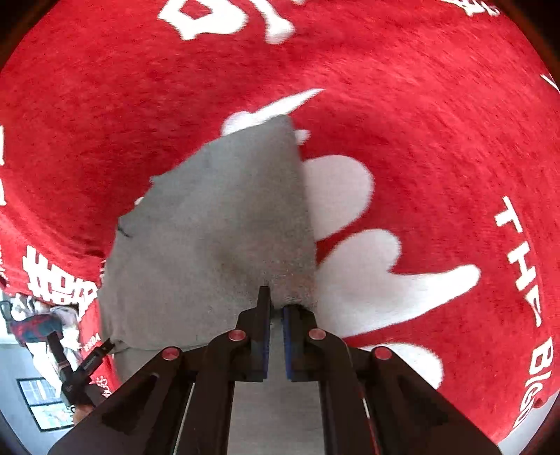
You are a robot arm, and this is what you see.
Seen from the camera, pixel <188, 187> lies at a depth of 24.3 centimeters.
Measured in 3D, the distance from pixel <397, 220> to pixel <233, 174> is 15.4 centimeters.
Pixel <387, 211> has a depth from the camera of 14.0 centimeters.
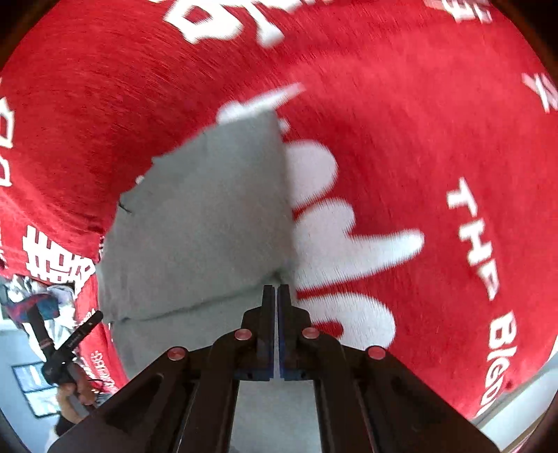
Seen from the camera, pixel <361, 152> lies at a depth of 19.2 centimeters.
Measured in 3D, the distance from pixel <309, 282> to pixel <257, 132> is 17.6 centimeters.
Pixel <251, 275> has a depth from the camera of 20.5 centimeters.
